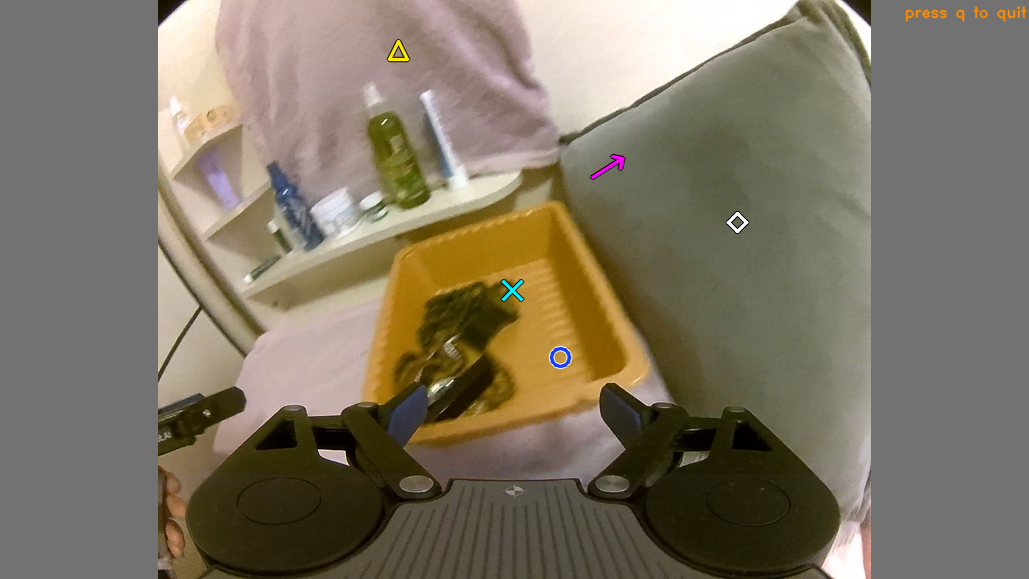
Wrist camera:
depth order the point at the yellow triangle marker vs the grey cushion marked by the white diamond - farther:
The point at the yellow triangle marker
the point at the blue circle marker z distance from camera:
11.8 inches
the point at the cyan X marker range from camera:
14.7 inches
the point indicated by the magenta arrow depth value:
10.2 inches
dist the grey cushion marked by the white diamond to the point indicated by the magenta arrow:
4.9 inches
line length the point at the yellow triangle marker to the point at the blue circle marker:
16.0 inches
